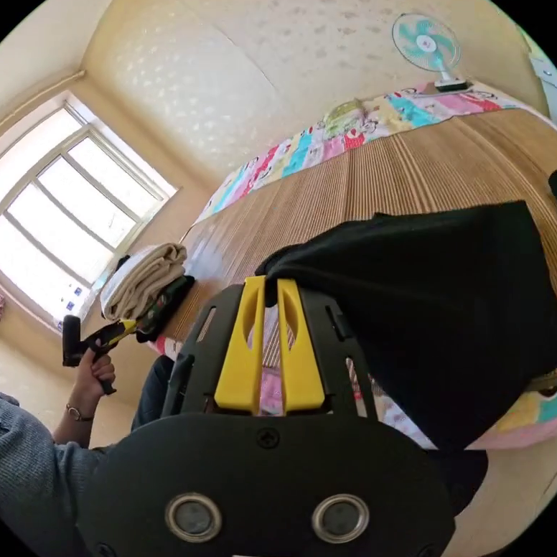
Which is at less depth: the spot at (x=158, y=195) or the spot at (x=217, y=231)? the spot at (x=217, y=231)
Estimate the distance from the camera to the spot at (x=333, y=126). 1.17 meters
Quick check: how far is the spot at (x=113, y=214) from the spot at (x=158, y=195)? 0.63 meters
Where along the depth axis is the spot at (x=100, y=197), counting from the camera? 1.70 meters
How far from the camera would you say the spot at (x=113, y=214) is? 1.83 meters
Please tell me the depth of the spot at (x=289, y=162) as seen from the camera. 1.26 meters
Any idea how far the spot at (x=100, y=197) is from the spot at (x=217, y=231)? 1.91 meters
